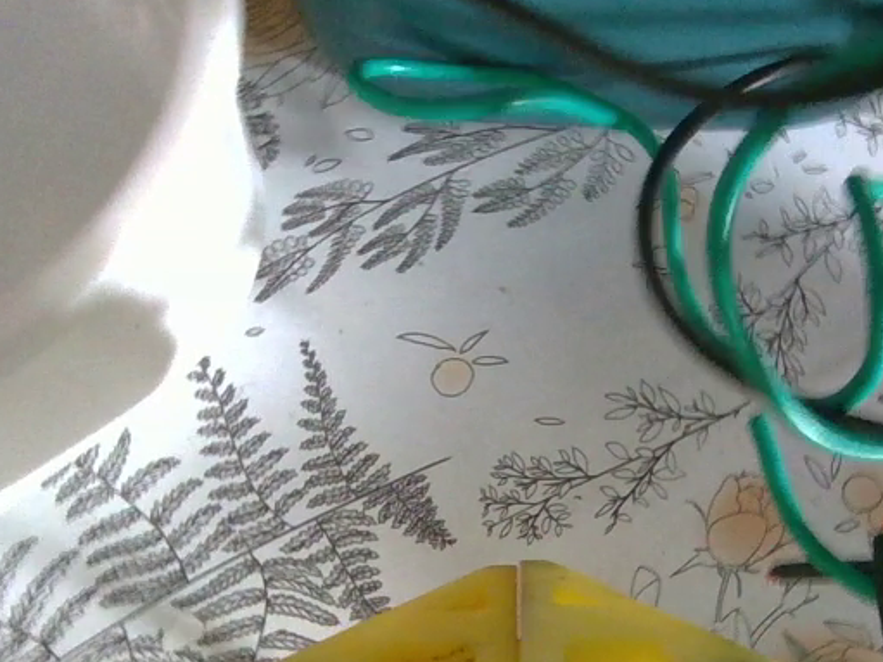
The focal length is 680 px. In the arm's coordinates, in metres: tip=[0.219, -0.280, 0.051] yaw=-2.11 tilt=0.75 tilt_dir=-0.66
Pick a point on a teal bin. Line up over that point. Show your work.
Teal bin: at (683, 4)
Spot straight below the gripper: (498, 586)
Offset right in the image ≈ 0.023 m
Offset up in the image ≈ 0.084 m
Image right, in the arm's axes = (cos(yaw), sin(yaw)) = (cos(-2.11), sin(-2.11)) = (-0.513, -0.858)
Image up, in the arm's axes = (-sin(yaw), cos(yaw)) = (0.858, -0.513)
Move = offset right * image right + offset up * image up = 0.023 * (-0.513, -0.858) + 0.084 * (0.858, -0.513) = (0.060, -0.063) m
Goal = tip + move = (0.219, -0.280) + (0.060, -0.063) = (0.279, -0.343) m
Length of the move = sqrt(0.060^2 + (-0.063)^2) = 0.087 m
Lined up before the move (within 0.02 m)? 0.087 >= 0.02, so no
